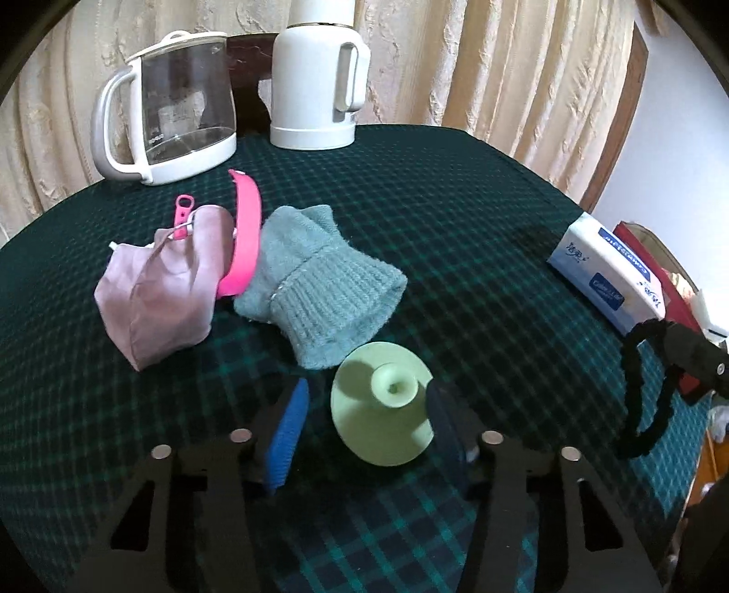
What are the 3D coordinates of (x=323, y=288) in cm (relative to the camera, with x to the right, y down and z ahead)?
(-1.8, -0.9, 12.1)

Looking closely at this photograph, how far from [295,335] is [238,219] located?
0.06 meters

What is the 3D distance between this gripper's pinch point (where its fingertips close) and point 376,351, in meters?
0.02

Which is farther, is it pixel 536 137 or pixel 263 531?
pixel 536 137

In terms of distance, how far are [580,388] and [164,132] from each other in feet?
1.51

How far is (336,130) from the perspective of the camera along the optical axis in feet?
1.05

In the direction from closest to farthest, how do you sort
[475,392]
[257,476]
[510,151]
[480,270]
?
[257,476] < [475,392] < [480,270] < [510,151]

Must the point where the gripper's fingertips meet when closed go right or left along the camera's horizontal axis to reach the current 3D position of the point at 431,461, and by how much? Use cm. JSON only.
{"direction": "right", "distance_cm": 3.0}

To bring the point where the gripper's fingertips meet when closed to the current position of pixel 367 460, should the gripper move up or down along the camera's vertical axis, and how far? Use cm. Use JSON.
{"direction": "down", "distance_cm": 3.0}

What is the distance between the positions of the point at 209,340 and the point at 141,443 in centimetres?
7.0

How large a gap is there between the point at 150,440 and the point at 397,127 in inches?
22.24

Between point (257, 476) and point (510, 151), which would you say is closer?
point (257, 476)

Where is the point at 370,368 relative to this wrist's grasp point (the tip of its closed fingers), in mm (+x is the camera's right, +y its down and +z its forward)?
(3, -7, 1)

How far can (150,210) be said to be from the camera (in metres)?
0.21

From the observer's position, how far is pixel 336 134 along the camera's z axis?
1.067 ft

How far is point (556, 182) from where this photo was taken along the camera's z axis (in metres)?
1.04

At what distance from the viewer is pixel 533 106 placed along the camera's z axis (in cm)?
66.4

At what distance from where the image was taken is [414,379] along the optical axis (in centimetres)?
11.1

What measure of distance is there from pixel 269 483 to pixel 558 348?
0.627 ft

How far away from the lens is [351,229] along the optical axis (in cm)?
21.5

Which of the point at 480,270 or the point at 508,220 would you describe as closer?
the point at 480,270

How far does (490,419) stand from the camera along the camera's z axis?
127mm

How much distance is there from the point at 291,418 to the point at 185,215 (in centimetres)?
17.7

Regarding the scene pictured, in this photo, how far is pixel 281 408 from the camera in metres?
0.09

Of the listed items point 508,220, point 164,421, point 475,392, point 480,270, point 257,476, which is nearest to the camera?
point 257,476

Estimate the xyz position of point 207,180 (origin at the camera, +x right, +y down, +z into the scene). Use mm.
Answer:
(-177, -145, 257)

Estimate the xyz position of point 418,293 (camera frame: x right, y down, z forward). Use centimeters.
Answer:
(3.4, -1.0, 17.8)
